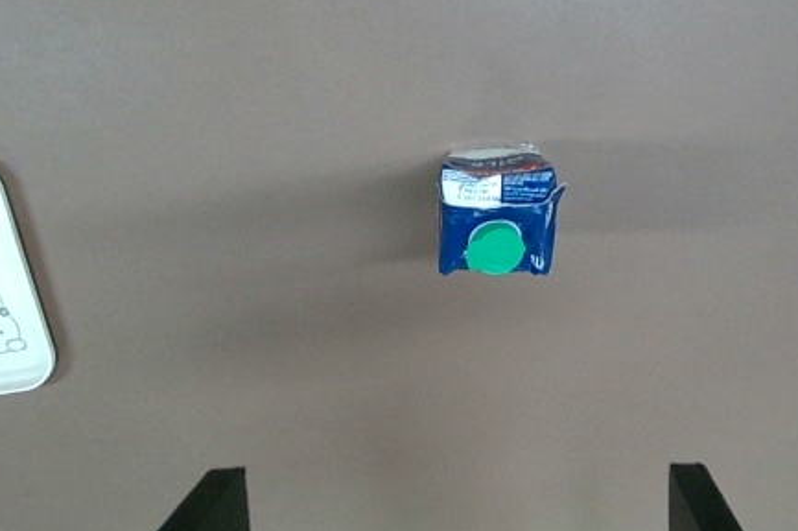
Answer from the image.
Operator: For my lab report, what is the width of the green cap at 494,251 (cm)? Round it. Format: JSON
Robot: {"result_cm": 3}
